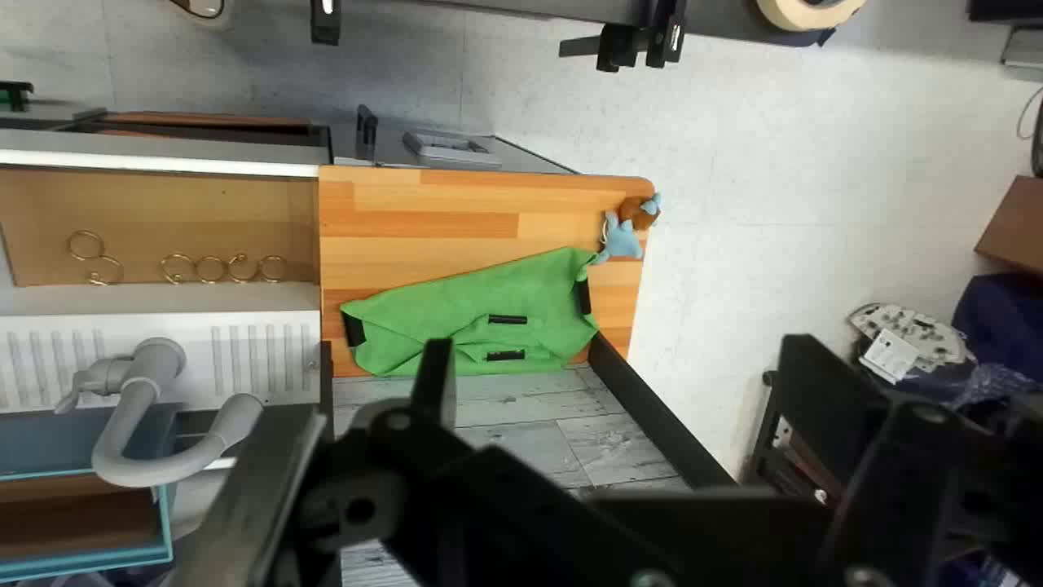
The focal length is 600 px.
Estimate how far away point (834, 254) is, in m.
1.510
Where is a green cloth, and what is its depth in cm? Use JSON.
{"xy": [440, 308], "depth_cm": 67.2}
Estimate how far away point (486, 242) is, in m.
0.663
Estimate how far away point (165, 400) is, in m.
0.648
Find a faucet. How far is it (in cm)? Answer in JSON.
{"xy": [135, 376], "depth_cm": 57.4}
